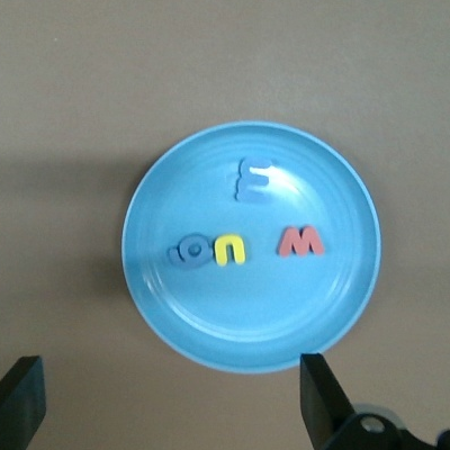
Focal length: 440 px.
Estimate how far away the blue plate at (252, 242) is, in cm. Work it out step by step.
True span: about 19.5 cm
Edges: (123, 247), (379, 247)
Span in pixels = 379 - 123 = 256 px
Distance = focal length * true span / span in pixels = 440 * 19.5 / 256 = 33.5 cm
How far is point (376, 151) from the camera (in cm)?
34.2
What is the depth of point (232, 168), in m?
0.345
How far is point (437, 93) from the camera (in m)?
0.334
